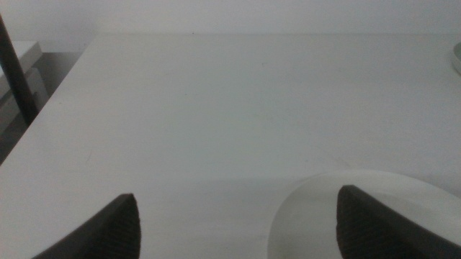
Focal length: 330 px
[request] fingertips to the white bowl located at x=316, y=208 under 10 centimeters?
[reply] no
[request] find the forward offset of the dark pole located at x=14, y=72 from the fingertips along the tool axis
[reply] The dark pole located at x=14, y=72 is 0.274 meters ahead.
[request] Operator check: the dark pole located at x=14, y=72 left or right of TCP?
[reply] Left, that's it.
